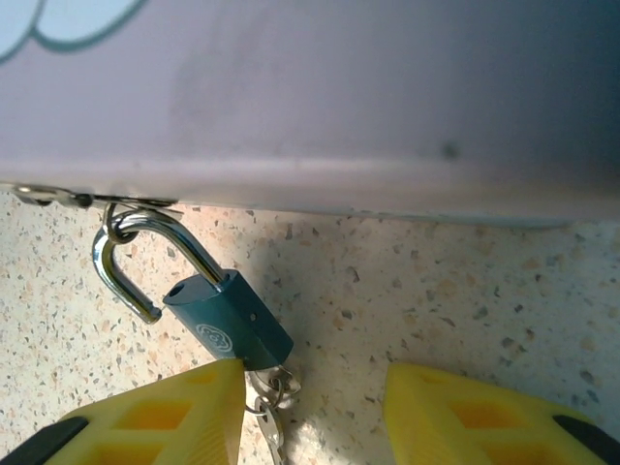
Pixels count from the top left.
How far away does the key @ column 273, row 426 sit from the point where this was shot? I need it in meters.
0.106m.
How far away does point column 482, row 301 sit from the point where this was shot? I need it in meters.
0.085m.
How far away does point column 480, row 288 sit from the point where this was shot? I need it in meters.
0.086m.
